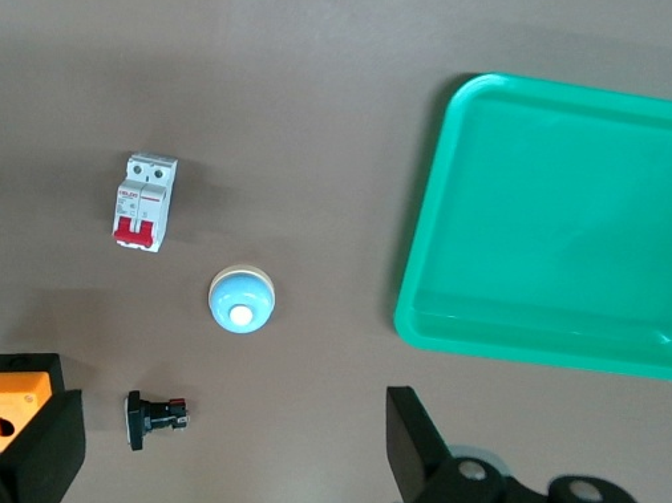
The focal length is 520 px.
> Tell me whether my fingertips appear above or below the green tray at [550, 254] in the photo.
Below
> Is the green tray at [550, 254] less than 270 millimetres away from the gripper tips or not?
No
